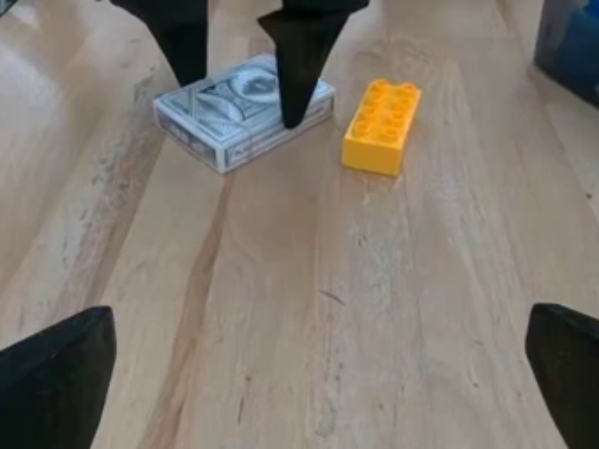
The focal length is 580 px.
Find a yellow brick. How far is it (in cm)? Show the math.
Location: (377, 135)
Opposite edges: (353, 117), (409, 133)
Size in pixels = √((409 − 353)² + (133 − 117)²) = 58 px
Real size ≈ 3.2 cm
Distance = focal length × real size / size in pixels = 580 × 3.2 / 58 = 32.0 cm
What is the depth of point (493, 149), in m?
0.332
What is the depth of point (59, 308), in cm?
25.5
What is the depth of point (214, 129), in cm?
32.0
